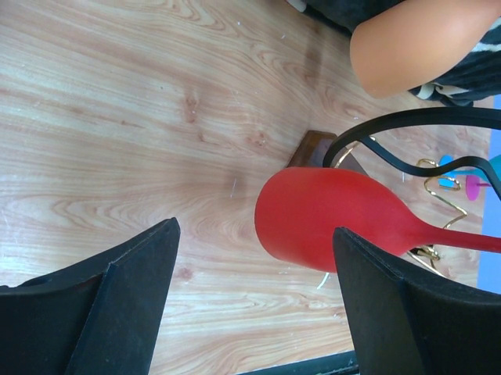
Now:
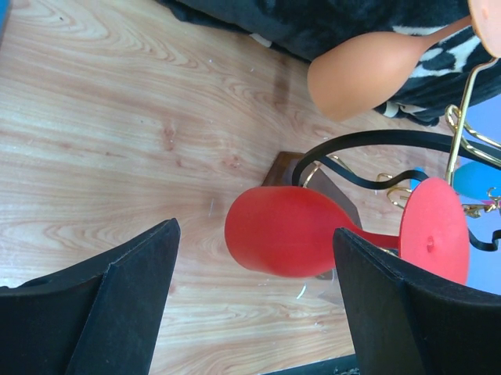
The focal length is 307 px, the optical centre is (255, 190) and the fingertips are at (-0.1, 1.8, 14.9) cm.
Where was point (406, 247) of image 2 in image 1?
out of view
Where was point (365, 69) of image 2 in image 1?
[425, 36]
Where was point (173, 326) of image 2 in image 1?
[189, 314]
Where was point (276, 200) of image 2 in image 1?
[318, 184]
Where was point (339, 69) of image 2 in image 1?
[392, 35]
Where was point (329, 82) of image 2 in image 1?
[377, 51]
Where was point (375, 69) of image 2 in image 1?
[436, 36]
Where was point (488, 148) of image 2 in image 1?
out of view
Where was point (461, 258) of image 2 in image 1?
out of view
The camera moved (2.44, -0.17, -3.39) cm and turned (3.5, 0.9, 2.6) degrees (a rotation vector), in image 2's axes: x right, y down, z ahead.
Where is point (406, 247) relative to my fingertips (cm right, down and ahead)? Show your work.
Match in image 1: out of view, so can't triangulate
Depth by eye: about 15.1 cm
Right of the camera = (x - centre x) * depth / focal length = (406 - 255) * 15.1 / 307 = 7.4 cm
Down from the camera = (y - centre y) * depth / focal length = (247 - 190) * 15.1 / 307 = 2.8 cm
Offset = (right, down, depth) - fingertips = (7.4, 2.8, 15.1) - (-0.1, 1.8, 14.9) = (7.5, 1.0, 0.2) cm
Would the fingertips close on that exact spot? no
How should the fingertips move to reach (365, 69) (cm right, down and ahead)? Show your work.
Match in image 1: (425, 36)
Lens distortion: small
With the camera's turn undone = (425, 36) rotated by (-3.5, -0.9, -2.6) degrees = (408, 53)
Shift in x = 408 - 365 = 43 px
Pixels from centre = 408 - 255 = 153 px
Depth = (focal length * move right - pixels from centre * move ahead) / shift = (307 * 2.44 - 153 * (-3.39)) / 43 = (749.08 - (-518.67)) / 43 = 1267.75 / 43 = 29.5 cm
Right of the camera: about 10.7 cm
Down from the camera: about -11.8 cm
Offset = (right, down, depth) - fingertips = (10.7, -11.8, 29.5) - (-0.1, 1.8, 14.9) = (10.8, -13.6, 14.6) cm
Would the fingertips close on that exact spot? no
